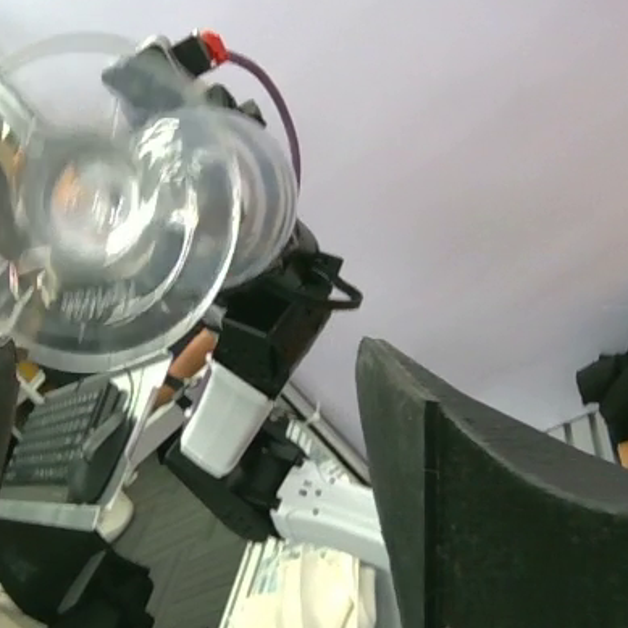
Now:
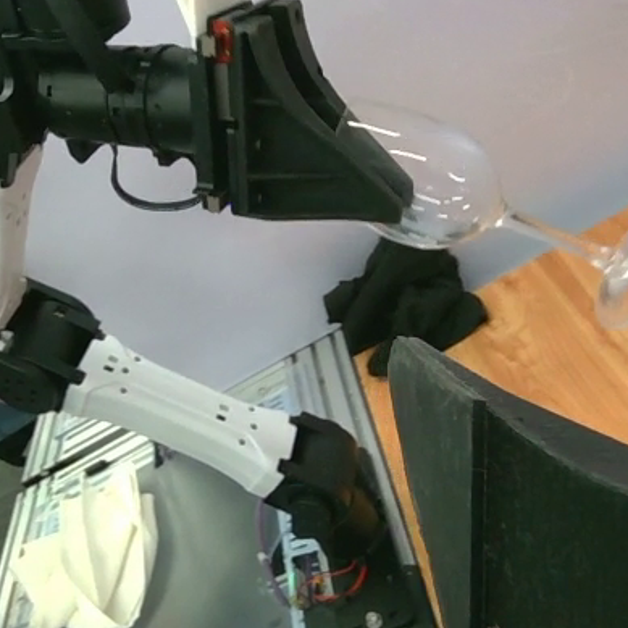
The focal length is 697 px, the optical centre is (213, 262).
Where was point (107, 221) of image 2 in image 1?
hidden
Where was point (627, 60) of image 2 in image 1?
out of view
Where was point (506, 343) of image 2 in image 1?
out of view
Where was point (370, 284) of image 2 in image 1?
out of view
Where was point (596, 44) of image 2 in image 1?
out of view
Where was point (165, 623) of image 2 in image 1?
out of view
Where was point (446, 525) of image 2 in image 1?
on the gripper
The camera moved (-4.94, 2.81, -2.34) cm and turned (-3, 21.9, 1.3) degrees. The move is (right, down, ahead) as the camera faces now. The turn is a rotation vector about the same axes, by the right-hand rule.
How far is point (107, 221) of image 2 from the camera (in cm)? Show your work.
Same point in image 1: hidden, so can't triangulate
Estimated depth ~ 83.5 cm
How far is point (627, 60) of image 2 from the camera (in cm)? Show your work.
Same point in image 1: out of view, so can't triangulate
Estimated depth ~ 74.5 cm
